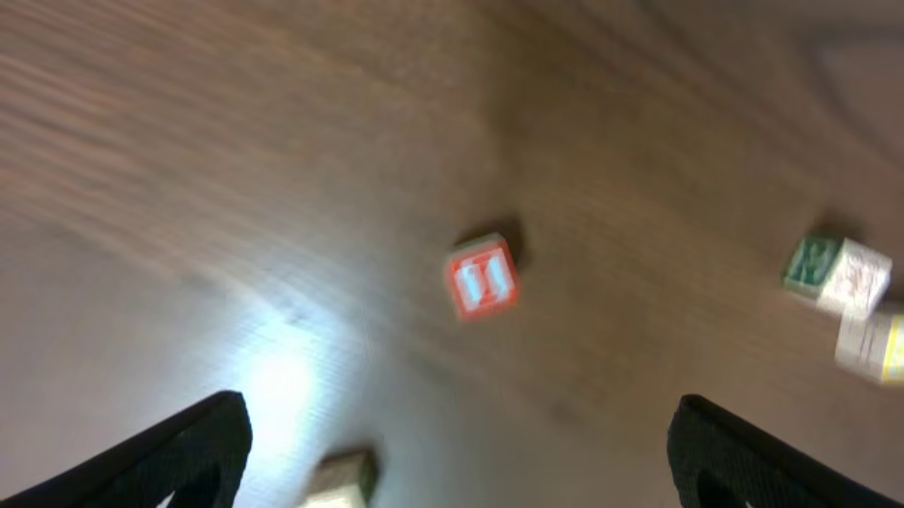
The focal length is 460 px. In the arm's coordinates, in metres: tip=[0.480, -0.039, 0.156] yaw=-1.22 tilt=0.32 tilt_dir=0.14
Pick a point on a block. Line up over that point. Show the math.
Block: at (839, 273)
Going straight down, the gripper lands at: (433, 271)
Gap right in the image ≈ 0.211 m
Gap up in the image ≈ 0.007 m
Image right, in the arm's axes = (cos(yaw), sin(yaw)) = (cos(-1.22), sin(-1.22)) = (0.344, -0.939)
Image up, in the arm's axes = (-sin(yaw), cos(yaw)) = (0.939, 0.344)
Move = gap right × image right + gap up × image up = 0.211 × (0.344, -0.939) + 0.007 × (0.939, 0.344) = (0.079, -0.196) m
Target = tip + move = (0.480, -0.039) + (0.079, -0.196) = (0.559, -0.235) m
Length of the move = √(0.079² + (-0.196)²) = 0.211 m
Lined up before moving (within 0.02 m)? 0.211 ≥ 0.02, so no
